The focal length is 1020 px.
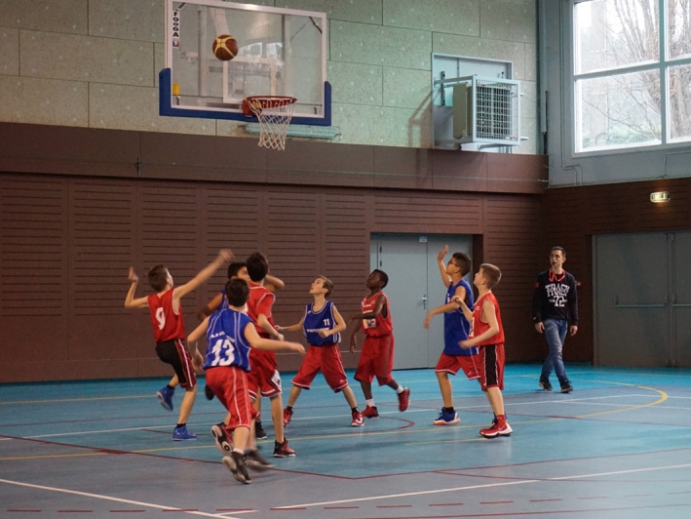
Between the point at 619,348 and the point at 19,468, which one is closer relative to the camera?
the point at 19,468

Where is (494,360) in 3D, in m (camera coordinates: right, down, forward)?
(1.54, 1.04, 10.49)

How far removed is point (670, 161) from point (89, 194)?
11870mm

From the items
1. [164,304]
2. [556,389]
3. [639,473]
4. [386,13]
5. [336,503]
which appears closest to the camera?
[336,503]

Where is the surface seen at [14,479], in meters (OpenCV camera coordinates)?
(-2.64, 1.75, 8.11)

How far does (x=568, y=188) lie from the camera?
23201 mm

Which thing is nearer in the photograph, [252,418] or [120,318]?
[252,418]

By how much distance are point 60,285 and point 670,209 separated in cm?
1235

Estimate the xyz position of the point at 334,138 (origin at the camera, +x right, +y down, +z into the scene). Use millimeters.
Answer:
(-223, -2527, 21172)

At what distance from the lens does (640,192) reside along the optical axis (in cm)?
2172

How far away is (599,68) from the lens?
22779 mm

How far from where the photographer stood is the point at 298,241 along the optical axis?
2091cm

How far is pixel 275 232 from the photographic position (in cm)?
2064

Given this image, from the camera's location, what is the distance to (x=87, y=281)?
18.8 metres

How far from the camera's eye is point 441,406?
45.6ft

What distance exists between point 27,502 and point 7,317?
1167 centimetres

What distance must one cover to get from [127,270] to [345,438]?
31.7ft

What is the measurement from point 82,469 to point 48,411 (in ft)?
18.1

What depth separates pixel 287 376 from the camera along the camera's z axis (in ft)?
67.5

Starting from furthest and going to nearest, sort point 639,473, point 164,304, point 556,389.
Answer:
1. point 556,389
2. point 164,304
3. point 639,473

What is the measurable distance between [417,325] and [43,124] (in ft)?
29.9

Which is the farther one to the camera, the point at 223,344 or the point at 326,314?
the point at 326,314

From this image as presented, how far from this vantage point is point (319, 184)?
21.0 metres
